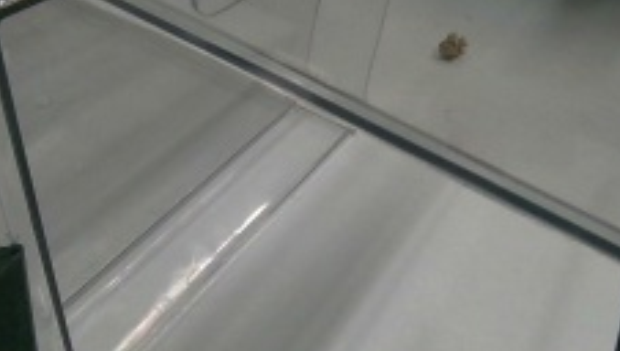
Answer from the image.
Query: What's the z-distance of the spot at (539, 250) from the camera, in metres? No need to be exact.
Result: 0.22 m
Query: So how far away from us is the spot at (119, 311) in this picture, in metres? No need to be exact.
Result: 0.17 m
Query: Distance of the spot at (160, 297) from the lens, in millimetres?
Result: 180 mm
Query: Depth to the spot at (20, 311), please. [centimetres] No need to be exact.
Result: 8 cm
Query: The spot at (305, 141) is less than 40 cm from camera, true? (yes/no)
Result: Yes
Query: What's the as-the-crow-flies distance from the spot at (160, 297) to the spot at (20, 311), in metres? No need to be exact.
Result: 0.10 m
